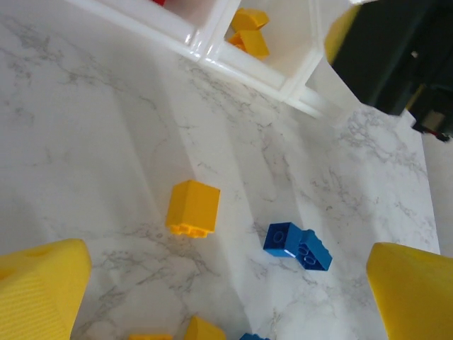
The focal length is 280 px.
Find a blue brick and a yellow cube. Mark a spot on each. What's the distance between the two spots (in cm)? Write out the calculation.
Blue brick: pixel (284, 236), depth: about 29.1 cm
Yellow cube: pixel (194, 202), depth: about 22.8 cm
Offset in the image plane: about 9.8 cm
Depth offset = 29.1 - 22.8 = 6.3 cm
Distance = sqrt(offset in the image plane^2 + depth offset^2) = sqrt(9.8^2 + 6.3^2) = 11.7 cm
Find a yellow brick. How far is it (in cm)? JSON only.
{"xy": [250, 39], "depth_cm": 31.7}
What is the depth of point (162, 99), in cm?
26.8
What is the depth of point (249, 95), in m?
0.345
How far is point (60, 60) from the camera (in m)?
0.219
